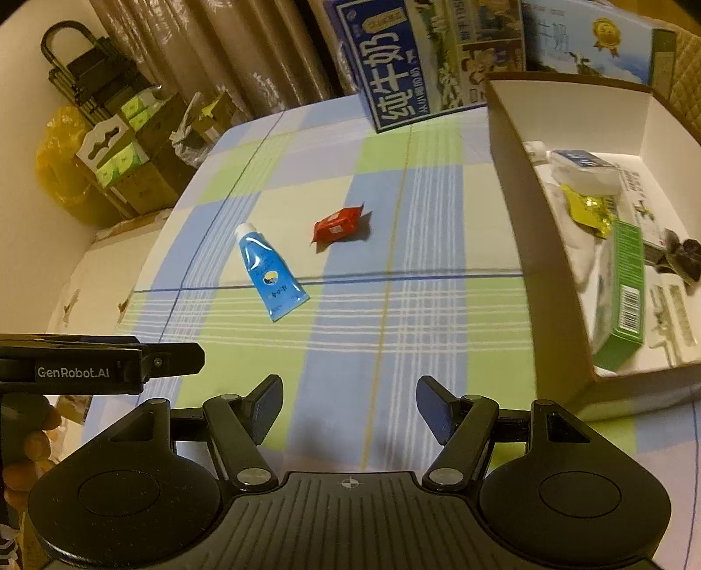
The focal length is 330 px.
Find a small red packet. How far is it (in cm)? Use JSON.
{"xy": [339, 226], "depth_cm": 34.5}
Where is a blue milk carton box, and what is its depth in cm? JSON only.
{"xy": [420, 57], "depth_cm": 35.6}
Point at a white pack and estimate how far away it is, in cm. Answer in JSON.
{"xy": [585, 168], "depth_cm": 24.4}
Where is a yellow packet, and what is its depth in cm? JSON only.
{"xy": [589, 211], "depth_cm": 24.8}
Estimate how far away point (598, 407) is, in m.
0.148
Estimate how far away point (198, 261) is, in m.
0.432
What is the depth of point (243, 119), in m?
1.053
